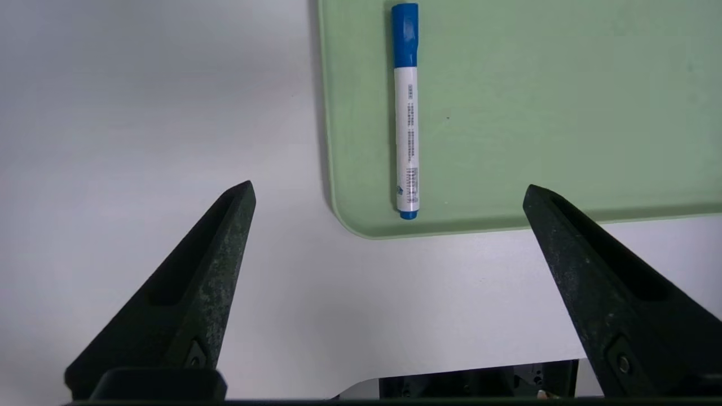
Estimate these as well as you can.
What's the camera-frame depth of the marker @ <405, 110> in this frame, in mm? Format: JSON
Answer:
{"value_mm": 246}
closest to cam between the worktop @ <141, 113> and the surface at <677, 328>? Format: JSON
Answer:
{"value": "surface at <677, 328>"}
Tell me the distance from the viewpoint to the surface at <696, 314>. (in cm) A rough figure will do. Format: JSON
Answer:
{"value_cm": 7}
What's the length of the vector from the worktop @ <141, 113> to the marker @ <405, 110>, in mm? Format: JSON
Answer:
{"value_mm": 182}
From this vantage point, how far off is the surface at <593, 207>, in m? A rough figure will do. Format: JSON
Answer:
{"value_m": 0.29}
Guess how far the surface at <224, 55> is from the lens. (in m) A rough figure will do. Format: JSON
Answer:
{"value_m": 0.24}
